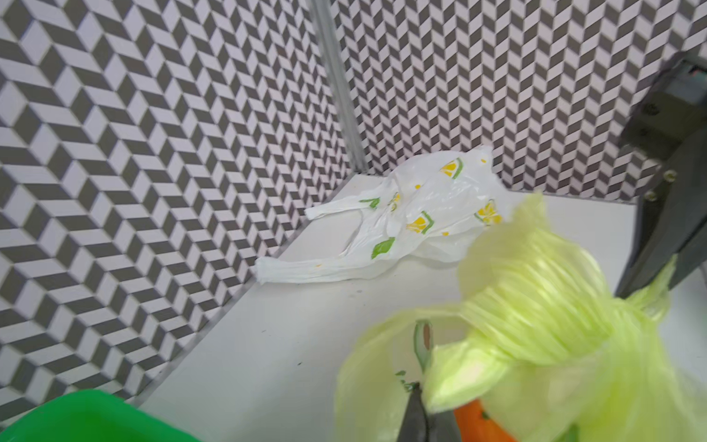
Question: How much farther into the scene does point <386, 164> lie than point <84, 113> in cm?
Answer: 39.6 cm farther.

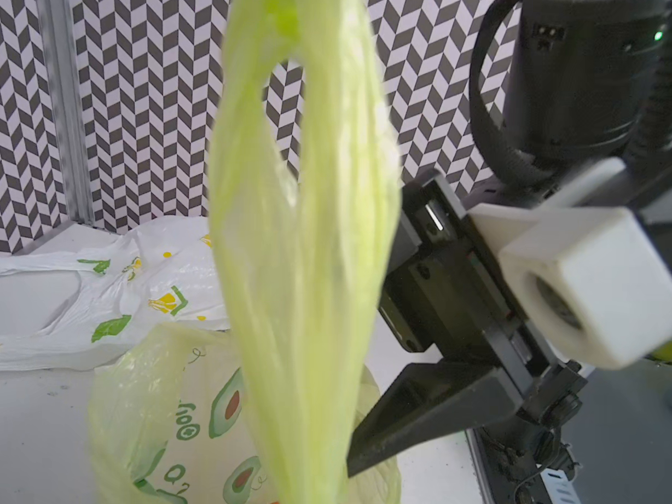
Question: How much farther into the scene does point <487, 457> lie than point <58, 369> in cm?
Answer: 6.2 cm farther.

